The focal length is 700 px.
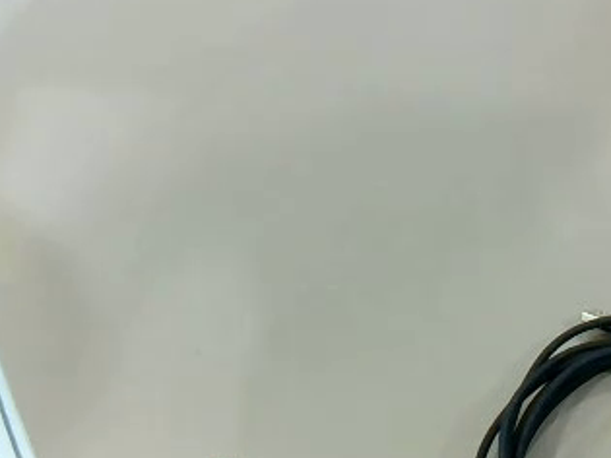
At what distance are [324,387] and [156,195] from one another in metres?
0.189

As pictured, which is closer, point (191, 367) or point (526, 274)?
point (526, 274)

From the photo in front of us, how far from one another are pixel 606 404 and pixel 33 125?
48.8 cm

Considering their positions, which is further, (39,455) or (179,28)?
(179,28)

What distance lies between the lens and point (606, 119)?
14.67 inches

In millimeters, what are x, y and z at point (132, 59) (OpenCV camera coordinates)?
(-144, -140, 558)

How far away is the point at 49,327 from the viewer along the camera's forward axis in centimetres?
43.9

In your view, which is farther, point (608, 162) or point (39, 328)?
point (39, 328)

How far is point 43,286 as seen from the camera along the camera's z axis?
46.2 centimetres

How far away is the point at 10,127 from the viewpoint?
0.579m

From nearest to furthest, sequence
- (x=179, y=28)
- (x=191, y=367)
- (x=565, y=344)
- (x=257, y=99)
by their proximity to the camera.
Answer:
(x=565, y=344) < (x=191, y=367) < (x=257, y=99) < (x=179, y=28)

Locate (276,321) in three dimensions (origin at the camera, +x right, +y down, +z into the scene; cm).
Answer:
(-1.6, 5.0, 37.9)

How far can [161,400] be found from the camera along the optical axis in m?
0.380

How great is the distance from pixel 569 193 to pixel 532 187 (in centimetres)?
2.1

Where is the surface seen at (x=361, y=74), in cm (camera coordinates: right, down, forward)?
(3.5, -10.2, 45.6)

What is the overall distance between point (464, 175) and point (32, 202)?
0.324 meters

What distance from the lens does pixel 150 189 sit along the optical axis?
18.47 inches

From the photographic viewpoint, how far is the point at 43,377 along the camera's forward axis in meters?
0.421

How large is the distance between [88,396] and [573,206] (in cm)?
29.8

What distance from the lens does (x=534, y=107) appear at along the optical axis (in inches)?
15.50

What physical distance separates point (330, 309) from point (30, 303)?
8.74 inches

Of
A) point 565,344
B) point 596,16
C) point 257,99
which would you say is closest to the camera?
point 565,344

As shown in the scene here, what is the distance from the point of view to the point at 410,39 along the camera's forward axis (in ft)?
1.503
